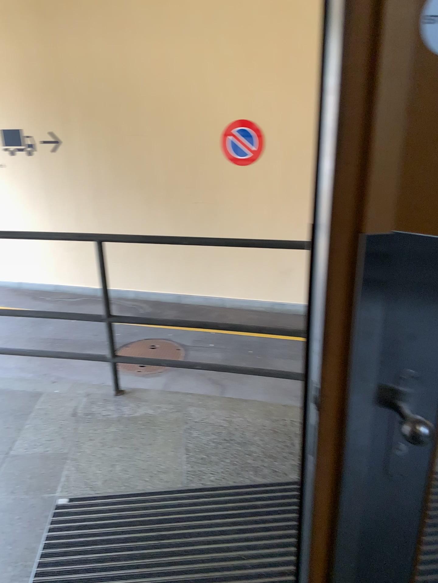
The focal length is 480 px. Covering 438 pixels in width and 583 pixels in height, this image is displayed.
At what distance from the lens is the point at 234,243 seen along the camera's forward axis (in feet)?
7.75

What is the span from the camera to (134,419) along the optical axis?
2.52 metres

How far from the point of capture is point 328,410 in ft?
2.80

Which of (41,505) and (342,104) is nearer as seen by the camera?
(342,104)

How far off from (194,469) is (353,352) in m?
1.55

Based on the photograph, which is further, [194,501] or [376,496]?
[194,501]

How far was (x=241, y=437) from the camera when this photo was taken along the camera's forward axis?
236cm

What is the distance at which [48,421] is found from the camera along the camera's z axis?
2.51 meters

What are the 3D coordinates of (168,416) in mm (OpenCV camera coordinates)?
(-259, 692, 2535)

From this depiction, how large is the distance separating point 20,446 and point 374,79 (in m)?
2.30

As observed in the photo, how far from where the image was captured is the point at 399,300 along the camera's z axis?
30.8 inches

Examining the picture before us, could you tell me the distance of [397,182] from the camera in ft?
2.35

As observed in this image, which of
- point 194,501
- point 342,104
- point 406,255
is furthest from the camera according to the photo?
point 194,501

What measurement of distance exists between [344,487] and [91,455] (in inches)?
64.4

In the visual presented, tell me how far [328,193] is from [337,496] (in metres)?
0.58

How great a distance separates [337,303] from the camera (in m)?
0.77

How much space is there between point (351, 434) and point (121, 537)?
51.7 inches

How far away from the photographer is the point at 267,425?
244cm

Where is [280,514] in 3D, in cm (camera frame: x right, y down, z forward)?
(24, 89, 187)

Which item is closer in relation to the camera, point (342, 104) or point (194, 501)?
point (342, 104)

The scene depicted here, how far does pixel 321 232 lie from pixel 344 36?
27 centimetres

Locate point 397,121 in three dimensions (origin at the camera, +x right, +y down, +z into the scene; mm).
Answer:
(254, -234, 686)

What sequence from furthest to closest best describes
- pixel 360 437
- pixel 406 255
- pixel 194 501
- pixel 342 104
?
pixel 194 501 → pixel 360 437 → pixel 406 255 → pixel 342 104
